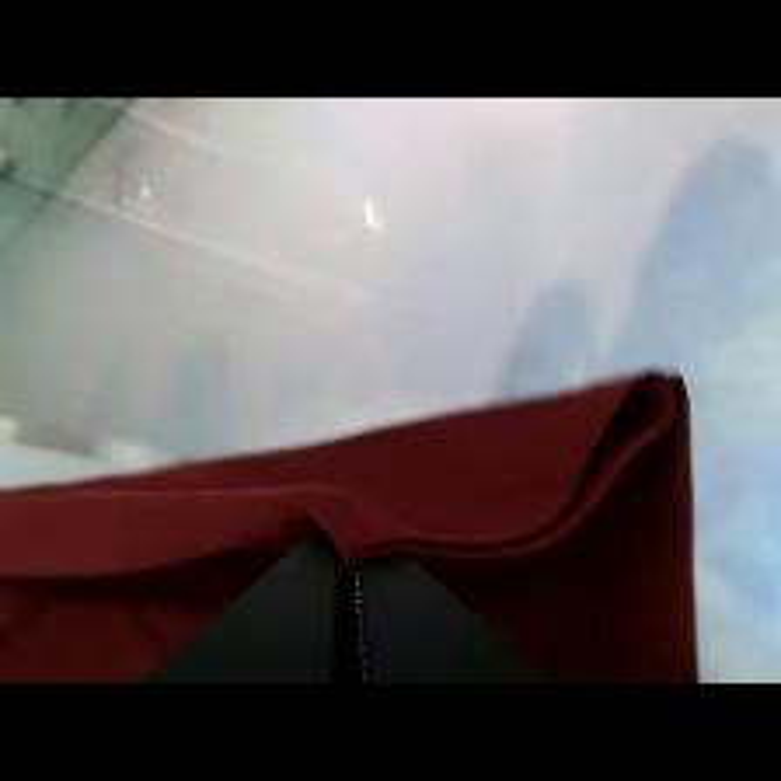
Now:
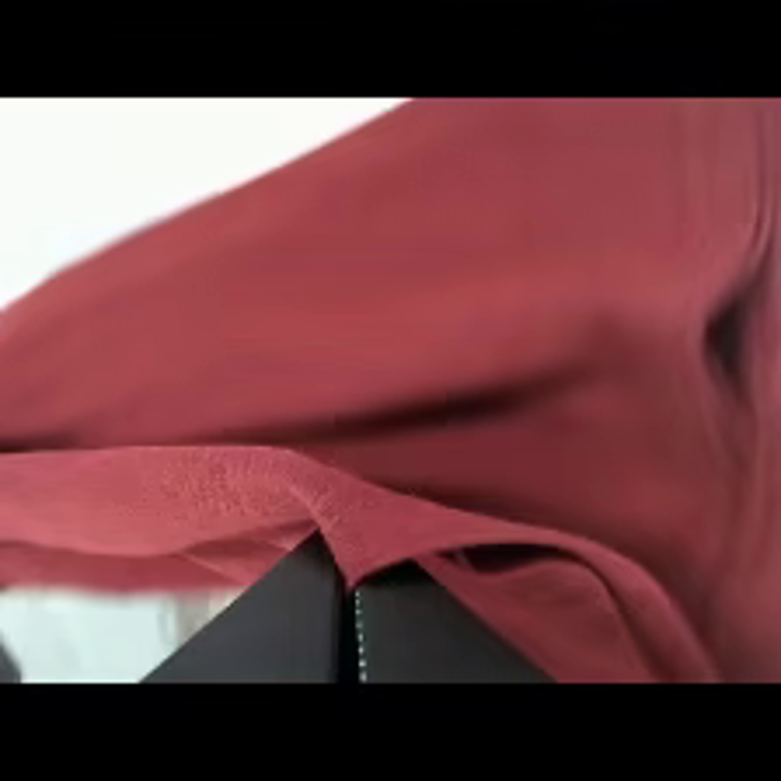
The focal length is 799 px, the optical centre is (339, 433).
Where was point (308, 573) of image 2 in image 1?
on the gripper
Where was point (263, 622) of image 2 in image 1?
on the gripper
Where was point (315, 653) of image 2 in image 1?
on the gripper
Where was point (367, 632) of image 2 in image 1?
on the gripper
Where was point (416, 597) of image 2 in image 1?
on the gripper
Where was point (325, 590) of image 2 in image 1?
on the gripper
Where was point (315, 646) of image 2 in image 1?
on the gripper
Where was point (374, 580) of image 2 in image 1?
on the gripper
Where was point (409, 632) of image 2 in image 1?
on the gripper
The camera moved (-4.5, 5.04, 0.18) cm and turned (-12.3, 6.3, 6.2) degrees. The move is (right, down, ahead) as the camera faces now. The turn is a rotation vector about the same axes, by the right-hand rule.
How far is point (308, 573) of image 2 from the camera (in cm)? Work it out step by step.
In image 1: it moves with the camera, so can't triangulate
Depth by eye ≈ 13.4 cm
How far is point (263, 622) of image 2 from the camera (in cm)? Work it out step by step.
In image 1: it moves with the camera, so can't triangulate
Depth by eye ≈ 11.5 cm
